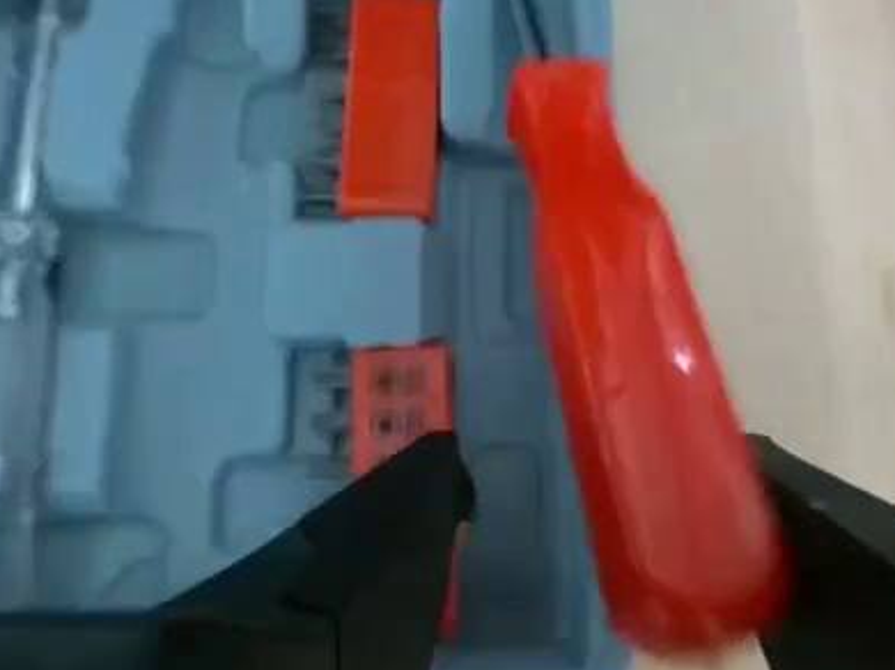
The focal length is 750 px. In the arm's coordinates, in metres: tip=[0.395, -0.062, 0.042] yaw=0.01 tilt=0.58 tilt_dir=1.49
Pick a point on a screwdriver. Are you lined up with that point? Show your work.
Screwdriver: at (639, 418)
Where the gripper would land: (600, 471)
Error right in the image ≈ 0.000 m
Error up in the image ≈ 0.004 m
Image right, in the arm's axes = (cos(yaw), sin(yaw)) = (cos(0.01), sin(0.01)) = (1.000, 0.010)
Image up, in the arm's axes = (-sin(yaw), cos(yaw)) = (-0.010, 1.000)
Move = error right × image right + error up × image up = 0.000 × (1.000, 0.010) + 0.004 × (-0.010, 1.000) = (0.000, 0.004) m
Target = tip + move = (0.395, -0.062) + (0.000, 0.004) = (0.395, -0.058) m
Length of the move = √(0.000² + 0.004²) = 0.004 m
Lined up (within 0.02 m)? 0.004 < 0.02, so yes
